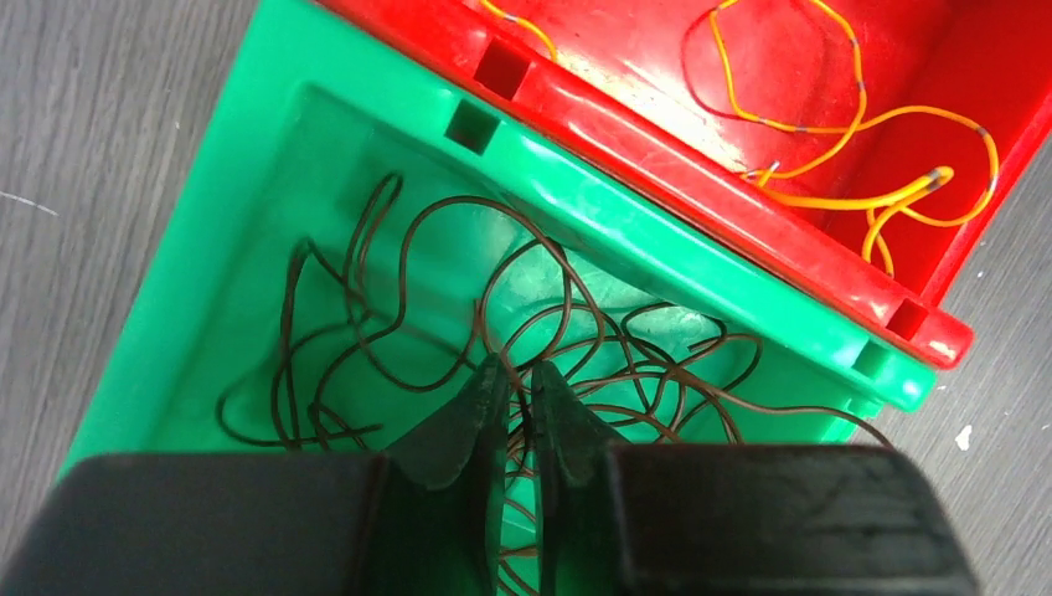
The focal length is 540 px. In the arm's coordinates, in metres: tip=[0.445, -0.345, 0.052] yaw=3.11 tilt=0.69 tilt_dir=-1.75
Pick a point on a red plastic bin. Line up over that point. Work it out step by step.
Red plastic bin: pixel (991, 42)
Going straight down, the gripper lands at: (509, 343)
Offset right in the picture ≈ 0.140 m
Offset up in the picture ≈ 0.090 m
Picture right, in the arm's axes = (cos(yaw), sin(yaw)) = (cos(3.11), sin(3.11)) = (-1.000, 0.032)
Picture up, in the arm's axes = (-sin(yaw), cos(yaw)) = (-0.032, -1.000)
Move = offset right × picture right + offset up × picture up = 0.140 × (-1.000, 0.032) + 0.090 × (-0.032, -1.000) = (-0.143, -0.086) m
Goal = tip + move = (0.445, -0.345) + (-0.143, -0.086) = (0.302, -0.431) m
Distance to move = √((-0.143)² + (-0.086)²) = 0.167 m
Lined up already (within 0.02 m)? 0.167 ≥ 0.02, so no
